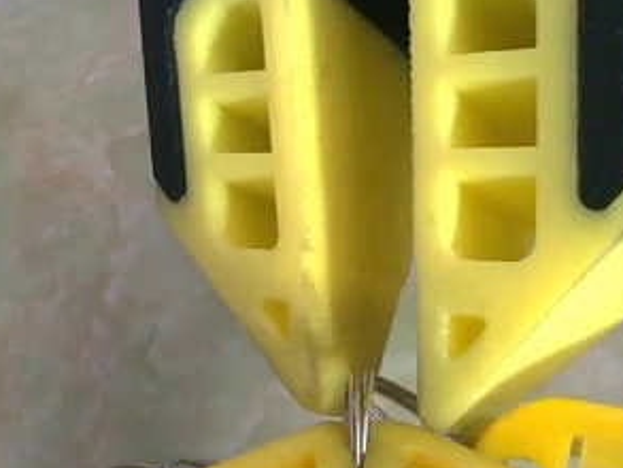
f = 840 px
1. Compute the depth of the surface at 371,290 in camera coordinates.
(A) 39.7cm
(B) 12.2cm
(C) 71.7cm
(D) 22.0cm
(B)
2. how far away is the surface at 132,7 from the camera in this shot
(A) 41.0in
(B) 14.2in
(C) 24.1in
(C)
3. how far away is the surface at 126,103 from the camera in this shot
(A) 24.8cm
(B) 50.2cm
(B)
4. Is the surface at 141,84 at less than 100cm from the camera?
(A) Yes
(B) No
(A)
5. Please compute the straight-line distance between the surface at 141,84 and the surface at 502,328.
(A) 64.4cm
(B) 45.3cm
(B)
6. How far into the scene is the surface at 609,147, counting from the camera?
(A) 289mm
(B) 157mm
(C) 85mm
(C)
